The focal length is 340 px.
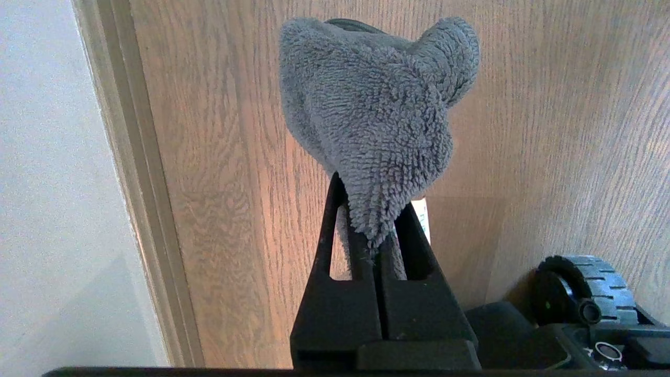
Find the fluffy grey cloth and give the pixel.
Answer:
(377, 104)

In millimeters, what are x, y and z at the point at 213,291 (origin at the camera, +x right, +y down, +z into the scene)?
(-200, 163, 560)

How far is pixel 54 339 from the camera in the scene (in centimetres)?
35.7

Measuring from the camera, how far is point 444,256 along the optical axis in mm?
533

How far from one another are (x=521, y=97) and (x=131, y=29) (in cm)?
49.3

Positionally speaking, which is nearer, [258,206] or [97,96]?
[97,96]

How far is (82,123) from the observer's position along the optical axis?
362 mm

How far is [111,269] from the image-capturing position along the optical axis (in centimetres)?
41.5

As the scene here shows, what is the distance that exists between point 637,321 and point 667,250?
199mm

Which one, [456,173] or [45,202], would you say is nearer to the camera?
[45,202]

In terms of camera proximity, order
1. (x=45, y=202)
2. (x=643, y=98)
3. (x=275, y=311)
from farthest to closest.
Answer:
1. (x=275, y=311)
2. (x=643, y=98)
3. (x=45, y=202)

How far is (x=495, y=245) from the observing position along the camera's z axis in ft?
1.717

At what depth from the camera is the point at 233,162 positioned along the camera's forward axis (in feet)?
1.550

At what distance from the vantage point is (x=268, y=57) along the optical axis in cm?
42.1

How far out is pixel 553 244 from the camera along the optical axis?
0.521 meters

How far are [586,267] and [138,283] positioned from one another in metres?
0.611

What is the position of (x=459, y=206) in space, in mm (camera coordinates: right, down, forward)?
(183, 19, 498)

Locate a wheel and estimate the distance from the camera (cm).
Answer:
[581, 288], 44.0 cm

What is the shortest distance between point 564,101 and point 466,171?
149 mm
